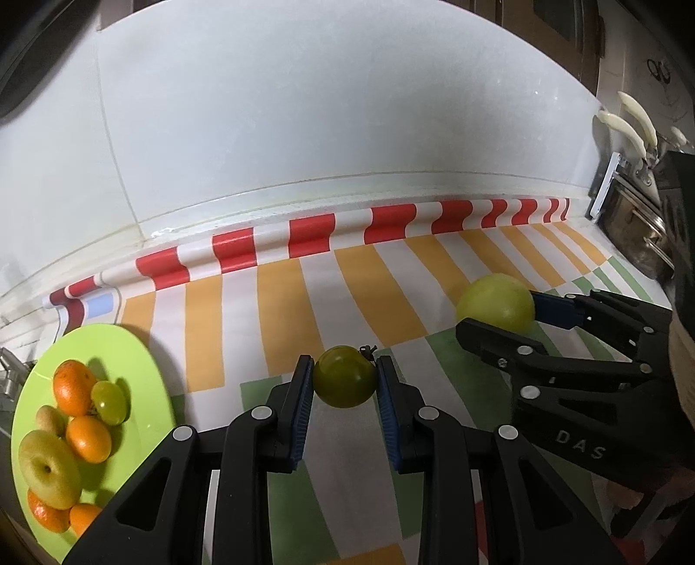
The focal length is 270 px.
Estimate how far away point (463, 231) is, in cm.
27.3
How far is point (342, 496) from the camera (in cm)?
10.8
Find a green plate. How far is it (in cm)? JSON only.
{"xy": [130, 361], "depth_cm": 13.5}
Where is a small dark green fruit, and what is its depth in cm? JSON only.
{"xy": [345, 376], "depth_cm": 10.5}
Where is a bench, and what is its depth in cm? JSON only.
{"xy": [282, 313], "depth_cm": 19.1}
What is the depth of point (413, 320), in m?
0.189
